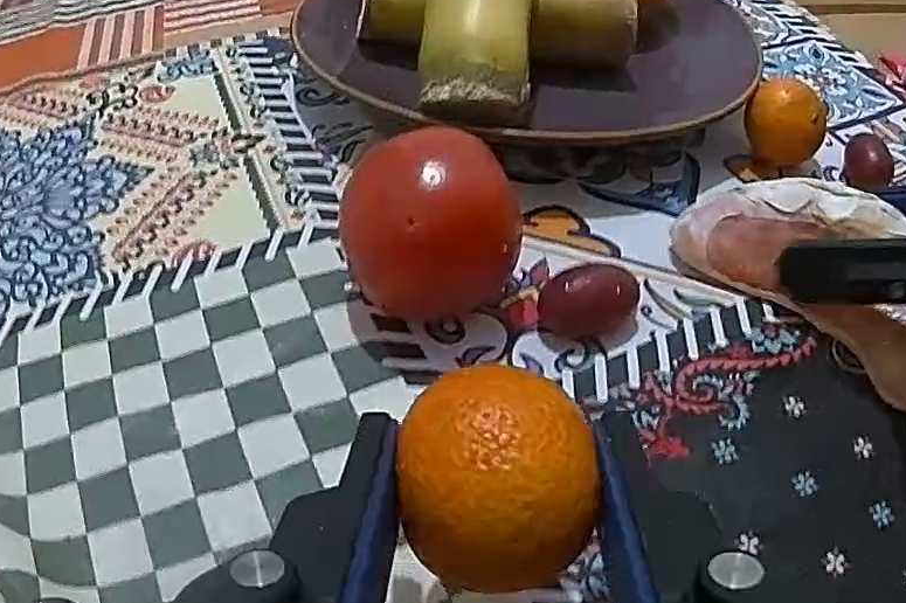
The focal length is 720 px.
The span of the tomato at x=430, y=208 from edge to edge is 4 cm.
When the patterned cloth at x=61, y=339 and the dark round plate at x=690, y=70 are compared by camera distance, the farther is the dark round plate.
Of the tomato at x=430, y=208 and the small orange at x=496, y=456, nearest the camera position is the small orange.
